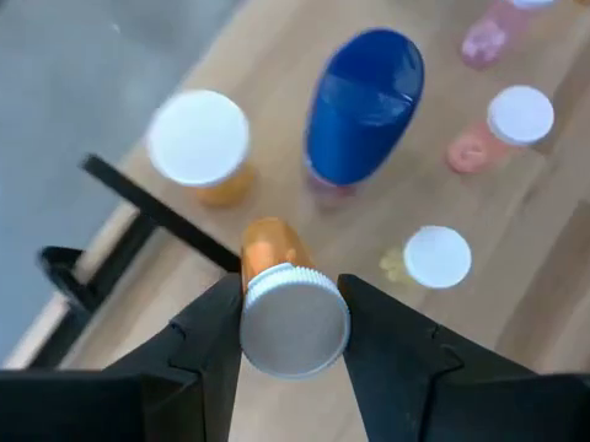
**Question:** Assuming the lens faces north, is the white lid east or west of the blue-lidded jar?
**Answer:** West.

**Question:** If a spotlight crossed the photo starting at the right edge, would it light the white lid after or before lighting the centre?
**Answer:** After.

